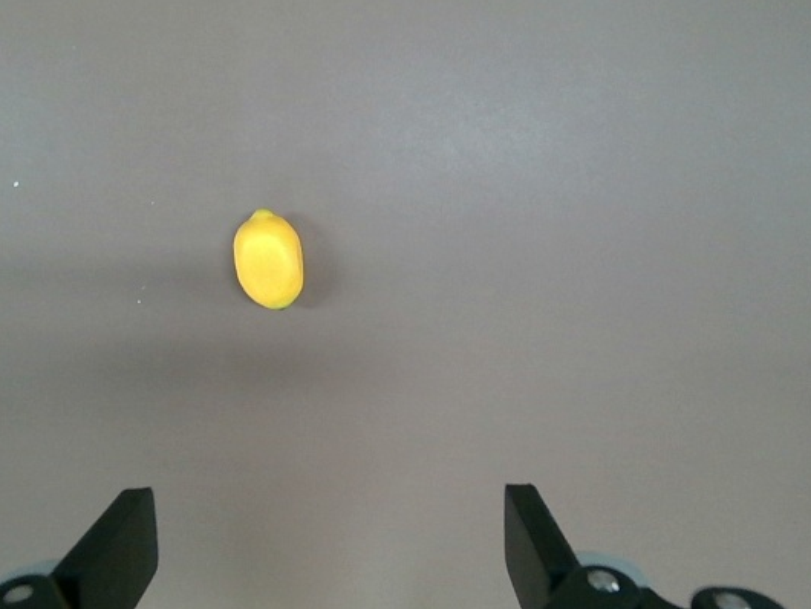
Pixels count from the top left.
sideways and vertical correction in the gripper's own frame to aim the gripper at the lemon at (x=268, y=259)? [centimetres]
Move 7.4 centimetres left and 3.7 centimetres up.

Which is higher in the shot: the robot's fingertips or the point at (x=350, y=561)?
The robot's fingertips are higher in the shot.

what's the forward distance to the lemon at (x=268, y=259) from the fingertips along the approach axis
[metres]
About 0.360 metres along the axis.

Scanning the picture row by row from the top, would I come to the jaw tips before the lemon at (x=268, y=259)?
No.

